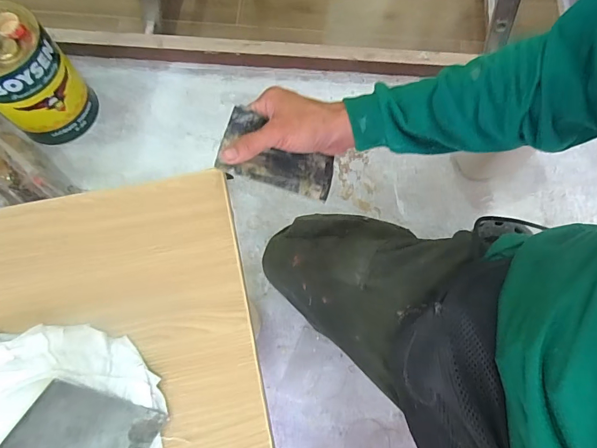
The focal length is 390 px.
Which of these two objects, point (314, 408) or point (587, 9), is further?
point (314, 408)

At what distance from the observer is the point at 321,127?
1.237 ft

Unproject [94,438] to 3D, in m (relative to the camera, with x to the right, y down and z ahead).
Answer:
(-0.169, 0.178, 0.324)

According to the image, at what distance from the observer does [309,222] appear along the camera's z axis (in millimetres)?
573

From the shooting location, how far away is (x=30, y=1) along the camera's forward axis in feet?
4.869

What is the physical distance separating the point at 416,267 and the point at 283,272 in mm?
246

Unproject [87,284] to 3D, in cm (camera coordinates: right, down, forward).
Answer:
(-20.4, 5.9, 38.3)

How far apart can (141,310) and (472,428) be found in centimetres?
31.6

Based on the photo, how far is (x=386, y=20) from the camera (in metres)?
1.366

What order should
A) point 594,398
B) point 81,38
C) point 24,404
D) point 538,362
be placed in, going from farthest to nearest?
point 81,38
point 24,404
point 538,362
point 594,398

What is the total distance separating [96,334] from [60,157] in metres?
0.589

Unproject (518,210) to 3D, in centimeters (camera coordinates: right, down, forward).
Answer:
(45.7, -2.8, 78.2)

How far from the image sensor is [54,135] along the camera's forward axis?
80.5 centimetres

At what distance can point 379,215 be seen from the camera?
0.772 meters

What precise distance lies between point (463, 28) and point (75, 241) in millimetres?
1436

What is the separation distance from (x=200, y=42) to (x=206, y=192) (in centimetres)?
57.4

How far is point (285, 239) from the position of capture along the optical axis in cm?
60.8

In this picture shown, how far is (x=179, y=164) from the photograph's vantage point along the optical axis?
0.824 metres

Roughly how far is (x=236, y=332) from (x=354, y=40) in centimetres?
126.1

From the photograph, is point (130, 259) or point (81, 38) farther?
point (81, 38)

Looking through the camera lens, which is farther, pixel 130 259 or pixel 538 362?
pixel 130 259

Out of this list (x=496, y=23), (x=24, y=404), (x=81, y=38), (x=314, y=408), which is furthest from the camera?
(x=496, y=23)

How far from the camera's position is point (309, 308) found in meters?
0.572
